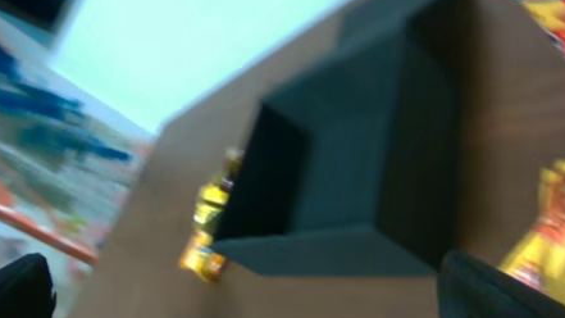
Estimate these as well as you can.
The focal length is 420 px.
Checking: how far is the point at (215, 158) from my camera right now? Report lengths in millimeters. 697
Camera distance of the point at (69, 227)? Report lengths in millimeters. 1138
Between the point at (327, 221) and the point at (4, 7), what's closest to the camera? point at (327, 221)
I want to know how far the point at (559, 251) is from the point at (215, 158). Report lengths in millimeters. 542
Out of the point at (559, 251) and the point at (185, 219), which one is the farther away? point at (185, 219)
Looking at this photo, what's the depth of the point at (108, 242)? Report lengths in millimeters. 919
